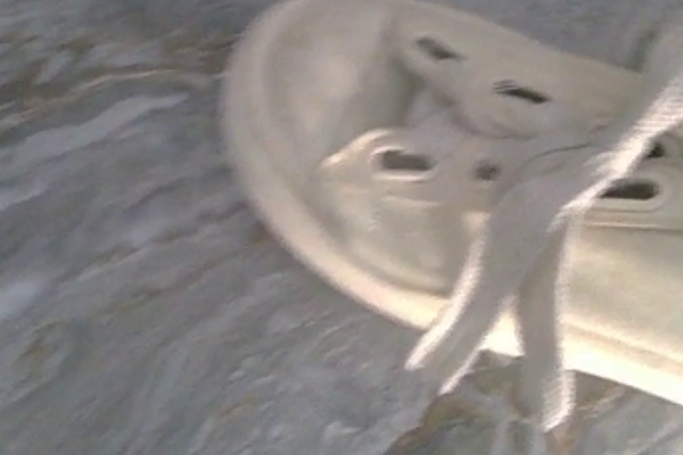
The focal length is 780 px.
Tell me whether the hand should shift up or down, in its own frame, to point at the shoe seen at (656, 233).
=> Down
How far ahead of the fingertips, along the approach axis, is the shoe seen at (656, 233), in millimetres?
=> Approx. 95 millimetres
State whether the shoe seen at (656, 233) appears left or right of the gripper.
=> Right
